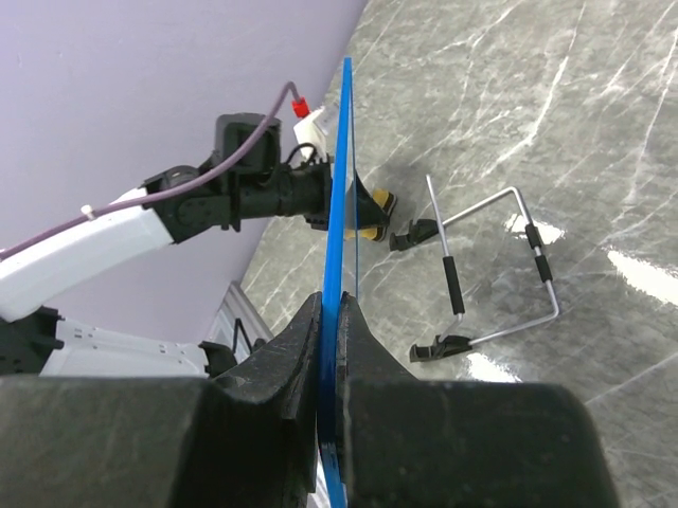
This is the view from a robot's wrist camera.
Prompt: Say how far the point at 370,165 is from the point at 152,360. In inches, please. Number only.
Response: 16.5

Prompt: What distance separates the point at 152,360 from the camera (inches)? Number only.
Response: 21.5

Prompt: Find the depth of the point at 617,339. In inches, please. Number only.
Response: 13.8

